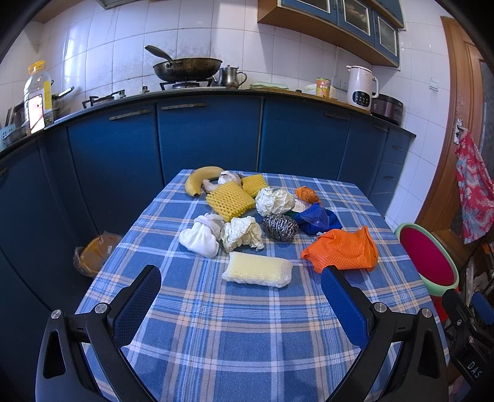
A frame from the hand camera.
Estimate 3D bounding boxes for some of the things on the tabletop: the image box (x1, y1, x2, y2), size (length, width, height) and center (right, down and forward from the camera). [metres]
white cloth: [179, 214, 224, 258], [0.059, 0.058, 0.043], [-0.068, 0.052, 0.276] m

